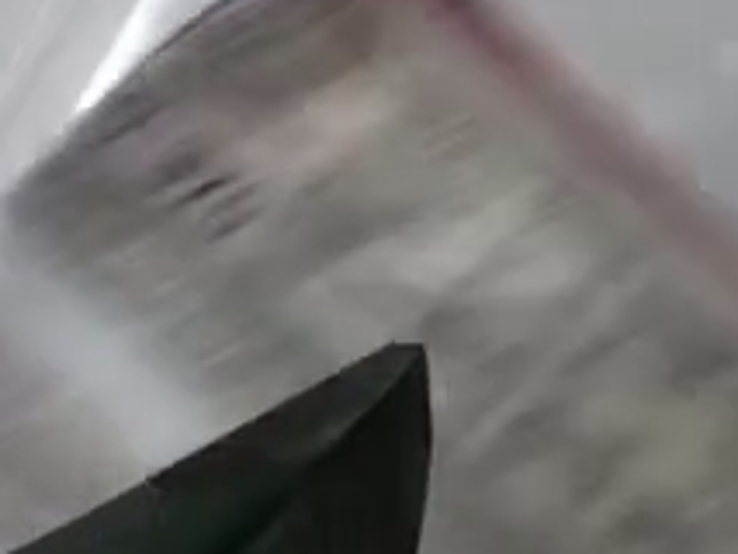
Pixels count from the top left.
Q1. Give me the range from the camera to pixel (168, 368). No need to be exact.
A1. around 13 cm

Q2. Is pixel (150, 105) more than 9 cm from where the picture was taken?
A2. yes

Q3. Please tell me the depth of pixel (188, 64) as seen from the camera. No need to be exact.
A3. around 13 cm

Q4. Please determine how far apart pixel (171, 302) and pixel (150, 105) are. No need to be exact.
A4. around 2 cm

